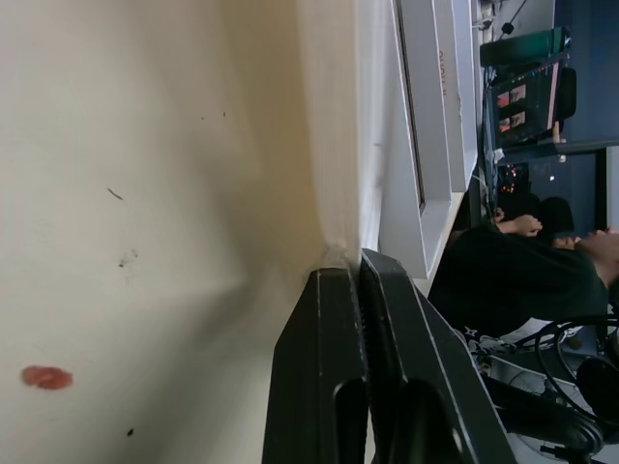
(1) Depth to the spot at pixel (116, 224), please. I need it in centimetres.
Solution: 7.2 cm.
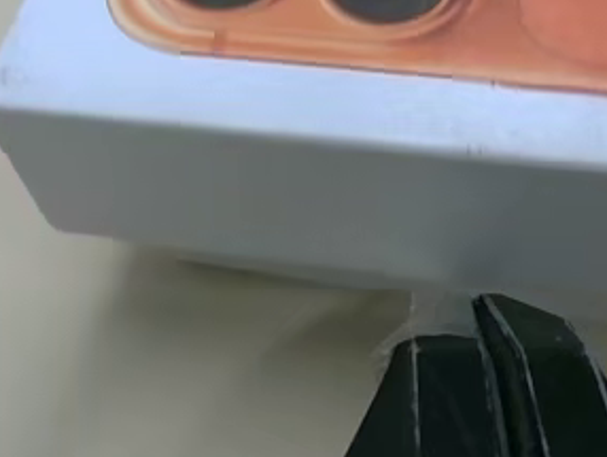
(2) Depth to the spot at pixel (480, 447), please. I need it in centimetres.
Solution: 6.5 cm.
